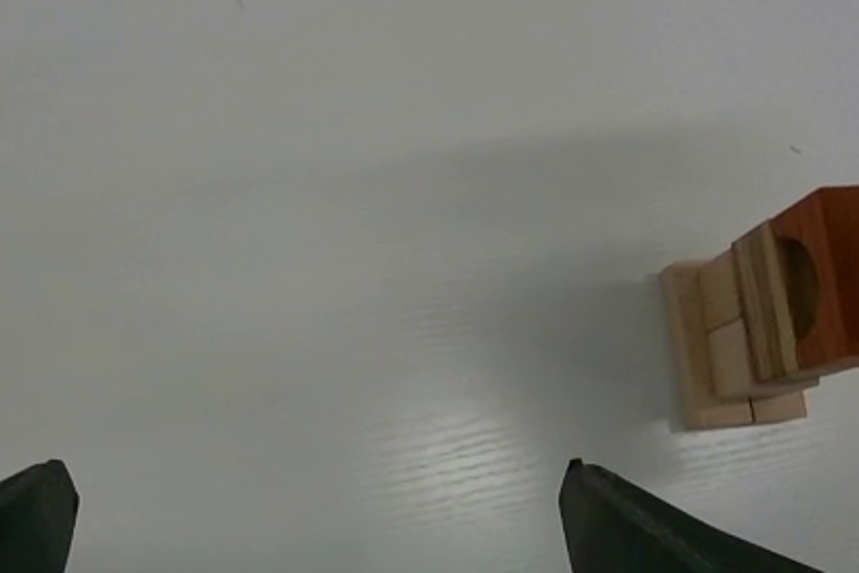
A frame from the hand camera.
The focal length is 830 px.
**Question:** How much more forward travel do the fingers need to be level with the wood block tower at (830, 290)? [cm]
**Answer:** ~11.9 cm

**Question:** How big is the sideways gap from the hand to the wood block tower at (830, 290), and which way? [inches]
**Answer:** 6.8 in right

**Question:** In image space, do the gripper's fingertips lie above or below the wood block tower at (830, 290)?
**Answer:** below

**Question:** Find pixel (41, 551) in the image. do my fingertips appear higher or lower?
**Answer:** higher

